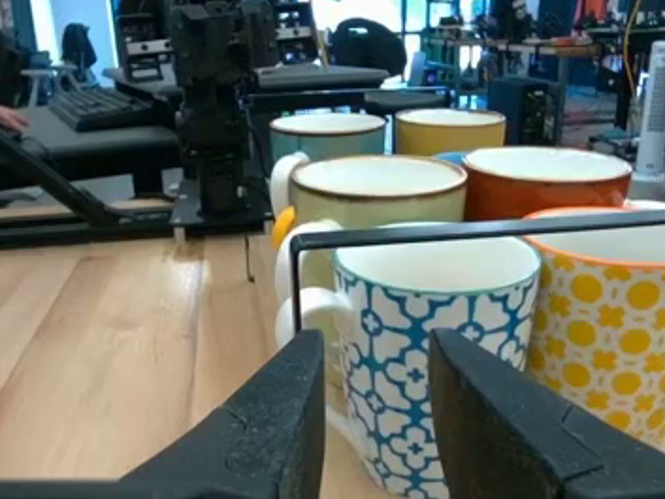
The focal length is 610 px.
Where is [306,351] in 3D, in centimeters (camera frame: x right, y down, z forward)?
(-0.4, 1.6, 9.7)

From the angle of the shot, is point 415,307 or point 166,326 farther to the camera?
point 166,326

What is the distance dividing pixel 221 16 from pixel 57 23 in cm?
584.0

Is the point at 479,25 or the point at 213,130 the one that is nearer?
the point at 213,130

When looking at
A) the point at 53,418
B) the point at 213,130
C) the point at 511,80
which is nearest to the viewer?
the point at 53,418

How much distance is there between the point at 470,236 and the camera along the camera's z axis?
0.204 metres

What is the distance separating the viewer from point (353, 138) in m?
0.471

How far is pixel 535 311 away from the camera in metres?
0.271

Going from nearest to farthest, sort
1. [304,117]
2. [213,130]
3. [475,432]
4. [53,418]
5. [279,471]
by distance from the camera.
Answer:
[279,471] → [475,432] → [53,418] → [304,117] → [213,130]

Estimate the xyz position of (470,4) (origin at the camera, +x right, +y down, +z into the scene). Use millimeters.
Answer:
(1280, -2282, 5697)

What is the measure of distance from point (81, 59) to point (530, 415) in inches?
238.58

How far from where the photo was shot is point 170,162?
1040 millimetres

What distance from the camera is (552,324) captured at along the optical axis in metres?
0.265

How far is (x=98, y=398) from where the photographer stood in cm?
43.4

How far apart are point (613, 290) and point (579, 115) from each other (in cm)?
604.9

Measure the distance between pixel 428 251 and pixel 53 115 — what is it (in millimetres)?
1169

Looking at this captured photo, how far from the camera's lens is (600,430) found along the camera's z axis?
0.070 metres

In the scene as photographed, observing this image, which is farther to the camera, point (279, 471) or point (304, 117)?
point (304, 117)

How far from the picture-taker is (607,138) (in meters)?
5.229

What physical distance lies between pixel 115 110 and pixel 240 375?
2.584 feet

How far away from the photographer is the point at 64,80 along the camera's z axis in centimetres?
526.8

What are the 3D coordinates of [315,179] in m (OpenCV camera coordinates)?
(-0.009, -0.038, 0.334)

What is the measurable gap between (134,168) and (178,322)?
56.0cm
